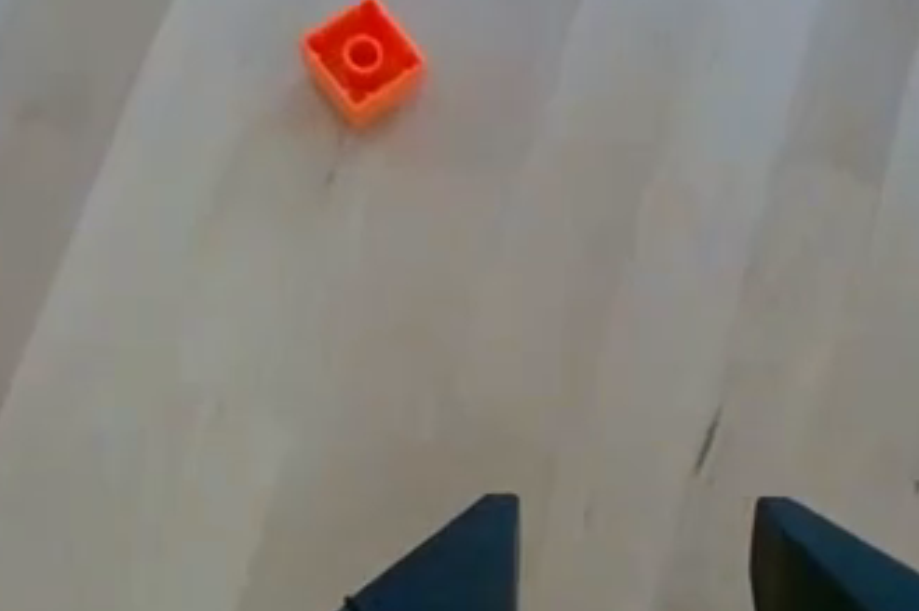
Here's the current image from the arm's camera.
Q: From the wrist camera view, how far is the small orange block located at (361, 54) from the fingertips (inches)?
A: 10.5in
